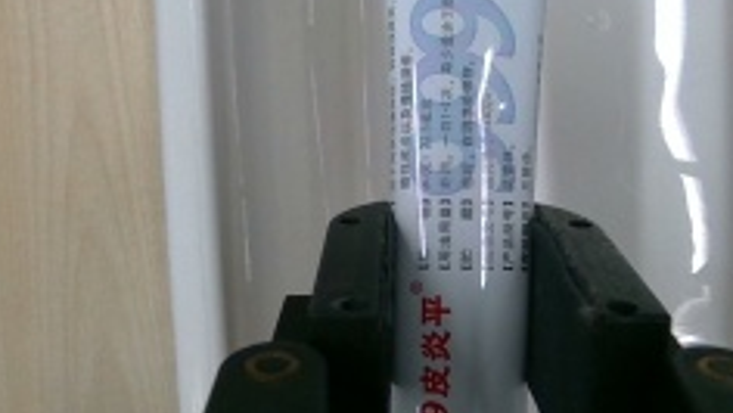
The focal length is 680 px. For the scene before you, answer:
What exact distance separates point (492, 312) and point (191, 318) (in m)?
0.161

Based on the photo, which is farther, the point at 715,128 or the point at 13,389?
the point at 13,389

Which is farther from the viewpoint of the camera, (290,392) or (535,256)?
(535,256)

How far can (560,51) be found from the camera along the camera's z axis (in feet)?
0.702

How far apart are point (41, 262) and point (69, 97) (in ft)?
0.187

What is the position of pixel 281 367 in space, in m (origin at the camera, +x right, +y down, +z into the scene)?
(-0.009, 0.017, 0.071)

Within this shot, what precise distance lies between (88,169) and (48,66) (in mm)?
37

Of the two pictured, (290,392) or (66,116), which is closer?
(290,392)

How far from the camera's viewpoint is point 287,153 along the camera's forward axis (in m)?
0.224

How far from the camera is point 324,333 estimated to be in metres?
0.074

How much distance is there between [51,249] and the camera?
9.18 inches

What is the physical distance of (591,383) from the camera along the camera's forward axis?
0.072m

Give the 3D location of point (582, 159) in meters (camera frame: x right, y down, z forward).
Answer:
(0.070, -0.015, 0.216)

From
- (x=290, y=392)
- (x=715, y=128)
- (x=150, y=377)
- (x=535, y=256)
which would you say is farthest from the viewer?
(x=150, y=377)

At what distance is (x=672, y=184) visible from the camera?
21.4cm

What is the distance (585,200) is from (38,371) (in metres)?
0.194

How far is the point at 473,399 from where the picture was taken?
9.0 centimetres

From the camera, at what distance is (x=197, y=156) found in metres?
0.226

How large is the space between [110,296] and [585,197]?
0.162 m

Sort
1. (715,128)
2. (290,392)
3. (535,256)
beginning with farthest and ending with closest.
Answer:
(715,128), (535,256), (290,392)

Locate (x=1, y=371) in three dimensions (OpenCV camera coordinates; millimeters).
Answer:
(-126, 57, 238)

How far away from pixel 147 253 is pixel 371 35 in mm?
104

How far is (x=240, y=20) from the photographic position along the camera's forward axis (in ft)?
0.730
